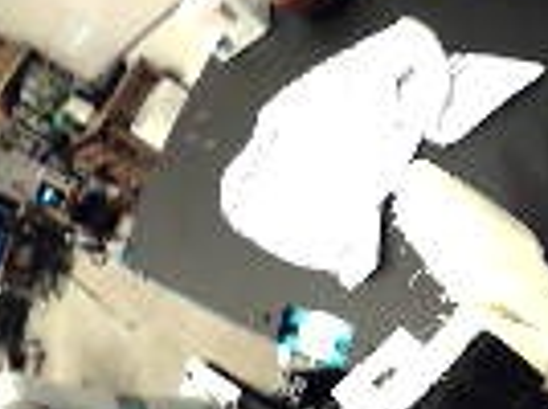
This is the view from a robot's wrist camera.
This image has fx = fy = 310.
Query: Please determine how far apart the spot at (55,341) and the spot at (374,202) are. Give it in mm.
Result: 4133 millimeters
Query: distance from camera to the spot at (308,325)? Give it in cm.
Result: 34.4 centimeters
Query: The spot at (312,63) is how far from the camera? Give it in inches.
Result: 20.5 inches
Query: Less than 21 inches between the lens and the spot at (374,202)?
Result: yes
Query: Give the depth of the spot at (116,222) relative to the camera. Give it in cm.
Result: 292.5 centimeters
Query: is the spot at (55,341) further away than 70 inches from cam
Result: yes
